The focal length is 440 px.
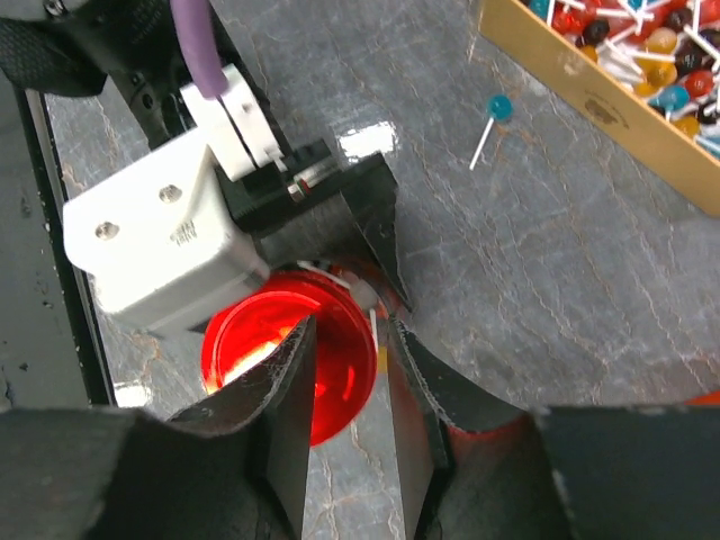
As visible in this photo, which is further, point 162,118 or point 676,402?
point 676,402

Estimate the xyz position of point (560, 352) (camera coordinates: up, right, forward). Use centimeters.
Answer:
(-5.0, 12.4, 26.7)

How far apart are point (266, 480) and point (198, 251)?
0.196ft

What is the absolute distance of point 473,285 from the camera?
10.73 inches

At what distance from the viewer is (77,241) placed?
11.4 centimetres

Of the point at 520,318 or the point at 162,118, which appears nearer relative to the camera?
the point at 162,118

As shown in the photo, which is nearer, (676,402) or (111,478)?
(111,478)

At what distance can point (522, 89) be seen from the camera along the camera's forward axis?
26.2 cm

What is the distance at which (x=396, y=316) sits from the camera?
0.874ft

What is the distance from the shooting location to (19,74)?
13.7 centimetres

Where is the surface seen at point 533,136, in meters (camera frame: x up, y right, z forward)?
(0.081, 0.105, 0.263)

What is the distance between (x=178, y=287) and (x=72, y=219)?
3.8 centimetres

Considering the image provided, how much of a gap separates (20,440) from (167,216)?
0.085 m

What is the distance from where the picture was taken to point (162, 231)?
10.9 cm

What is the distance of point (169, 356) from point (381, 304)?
0.558 ft

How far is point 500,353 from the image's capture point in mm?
272

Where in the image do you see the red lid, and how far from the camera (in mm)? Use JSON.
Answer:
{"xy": [339, 383], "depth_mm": 153}

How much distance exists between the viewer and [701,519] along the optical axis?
0.030 meters
